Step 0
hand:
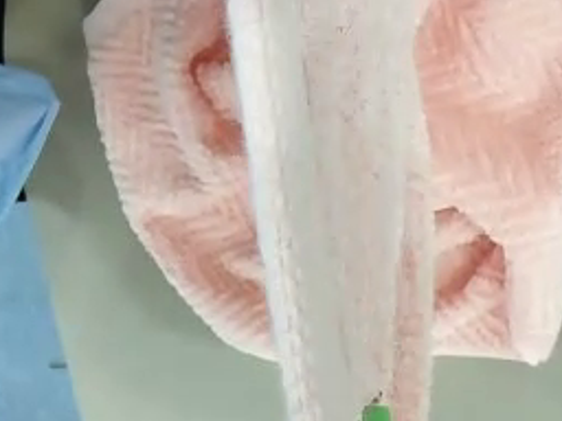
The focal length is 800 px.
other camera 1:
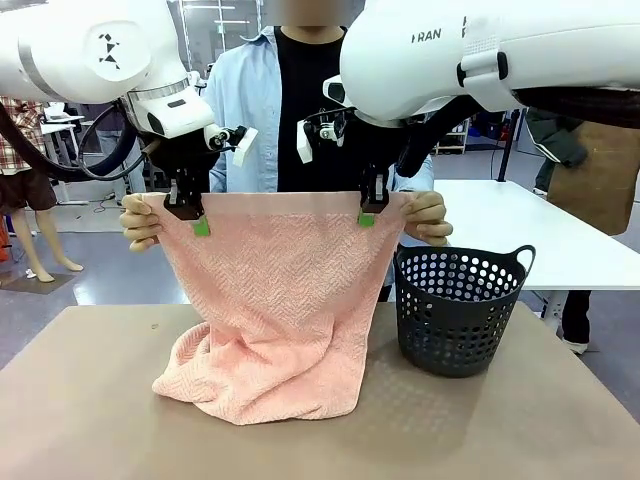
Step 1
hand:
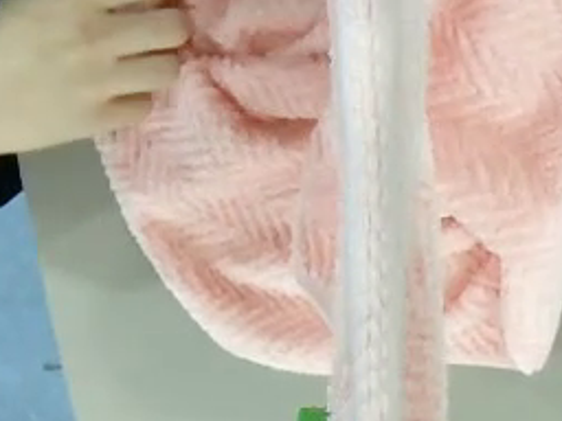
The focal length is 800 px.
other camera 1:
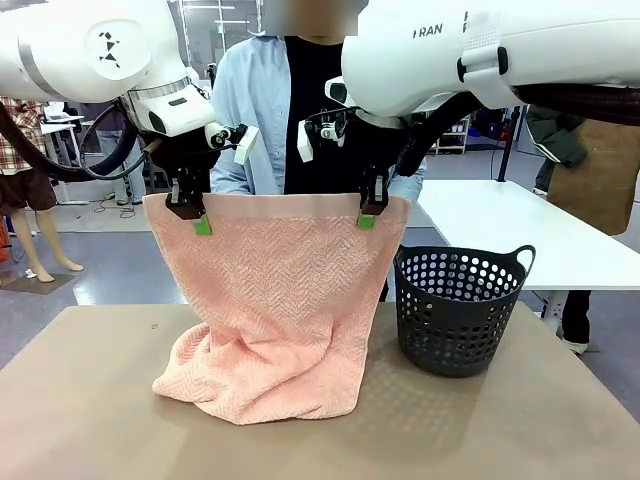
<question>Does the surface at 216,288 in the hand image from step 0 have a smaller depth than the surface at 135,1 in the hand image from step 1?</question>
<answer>No.</answer>
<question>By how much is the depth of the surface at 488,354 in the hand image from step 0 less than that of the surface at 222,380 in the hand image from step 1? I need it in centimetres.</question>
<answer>7.2</answer>
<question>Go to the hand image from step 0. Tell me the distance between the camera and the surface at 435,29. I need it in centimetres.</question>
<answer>37.1</answer>
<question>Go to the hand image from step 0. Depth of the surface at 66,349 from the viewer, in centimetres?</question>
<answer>55.9</answer>
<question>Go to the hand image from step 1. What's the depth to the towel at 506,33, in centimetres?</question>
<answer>36.0</answer>
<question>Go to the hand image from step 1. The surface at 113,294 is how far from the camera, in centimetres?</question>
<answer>53.5</answer>
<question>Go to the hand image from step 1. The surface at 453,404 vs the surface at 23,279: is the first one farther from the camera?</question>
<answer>No.</answer>
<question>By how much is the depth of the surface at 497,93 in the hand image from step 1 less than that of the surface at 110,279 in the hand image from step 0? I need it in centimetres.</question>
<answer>16.3</answer>
